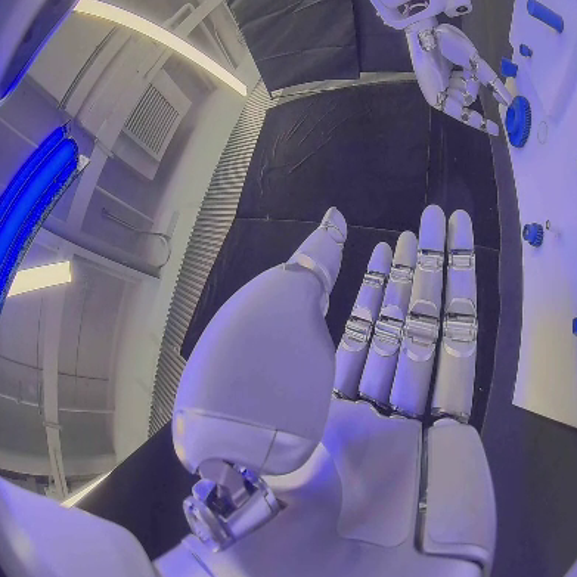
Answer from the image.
Prompt: Tell me how far into the scene pixel 247,92 sits, measured from the camera. Give it in millimeters. A rough figure will do. Digits only.
Response: 1554

Prompt: please estimate depth for pixel 284,222
Give it in millimeters. A rough figure will do. Digits only.
Response: 901

Prompt: Find the real distance, not the image one, between pixel 151,195 and pixel 487,276. Give it in millimeters. A rough figure will do. Digits only.
Response: 2646

Prompt: Which one is closer to the lens, pixel 151,195 or pixel 419,101, in this image?
Response: pixel 419,101

Prompt: What is the depth separation between pixel 487,276 and pixel 287,140, the farther of the two? Give it in millimeters. A rough figure will do. Digits only.
Response: 588

Prompt: Please report the distance between the lens and pixel 458,163. Give it in millimeters. A rough figure will do. Digits only.
Response: 542

